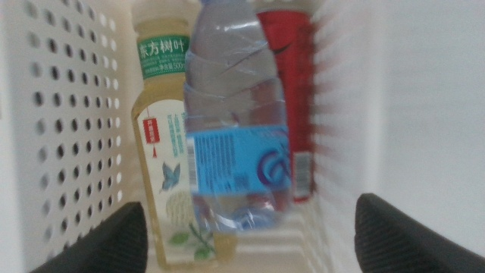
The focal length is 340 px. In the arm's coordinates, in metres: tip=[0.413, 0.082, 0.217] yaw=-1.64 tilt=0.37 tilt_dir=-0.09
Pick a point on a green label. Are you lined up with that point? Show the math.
Green label: at (164, 56)
Where the gripper would land: (250, 187)
Gap right in the image ≈ -0.059 m
Gap up in the image ≈ 0.091 m
Image right, in the arm's axes = (cos(yaw), sin(yaw)) = (cos(-1.64), sin(-1.64)) = (-0.069, -0.998)
Image up, in the arm's axes = (-sin(yaw), cos(yaw)) = (0.998, -0.069)
Move = gap right * image right + gap up * image up = -0.059 * (-0.069, -0.998) + 0.091 * (0.998, -0.069) = (0.095, 0.053) m
New position = tip + move = (0.413, 0.082) + (0.095, 0.053) = (0.508, 0.135) m
Length of the move = sqrt(0.095^2 + 0.053^2) = 0.109 m
Lined up (within 0.02 m)? 0.109 >= 0.02, so no
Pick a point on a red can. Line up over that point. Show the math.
Red can: at (292, 91)
Where the gripper would land: (250, 187)
Gap right in the image ≈ 0.033 m
Gap up in the image ≈ 0.062 m
Image right, in the arm's axes = (cos(yaw), sin(yaw)) = (cos(-1.64), sin(-1.64)) = (-0.069, -0.998)
Image up, in the arm's axes = (-sin(yaw), cos(yaw)) = (0.998, -0.069)
Move = gap right * image right + gap up * image up = 0.033 * (-0.069, -0.998) + 0.062 * (0.998, -0.069) = (0.060, -0.037) m
New position = tip + move = (0.413, 0.082) + (0.060, -0.037) = (0.473, 0.045) m
Length of the move = sqrt(0.060^2 + (-0.037)^2) = 0.070 m
Lined up before the move (within 0.02 m)? 0.070 >= 0.02, so no
